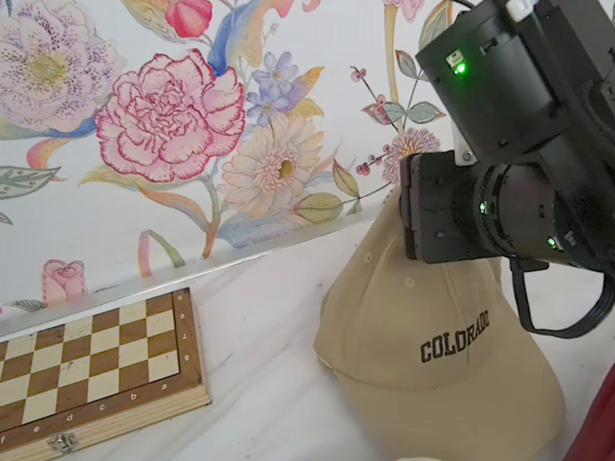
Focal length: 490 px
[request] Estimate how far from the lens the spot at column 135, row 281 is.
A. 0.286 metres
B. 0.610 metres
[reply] B
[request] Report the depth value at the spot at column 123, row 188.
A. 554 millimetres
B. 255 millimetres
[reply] A
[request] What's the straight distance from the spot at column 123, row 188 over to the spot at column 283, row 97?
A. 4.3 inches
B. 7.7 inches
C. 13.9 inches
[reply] B
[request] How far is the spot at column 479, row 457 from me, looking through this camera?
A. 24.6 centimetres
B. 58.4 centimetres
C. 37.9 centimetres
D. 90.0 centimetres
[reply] C
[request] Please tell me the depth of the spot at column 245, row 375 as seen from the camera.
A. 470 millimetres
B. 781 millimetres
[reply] A
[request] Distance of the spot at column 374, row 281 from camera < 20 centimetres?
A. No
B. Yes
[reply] A
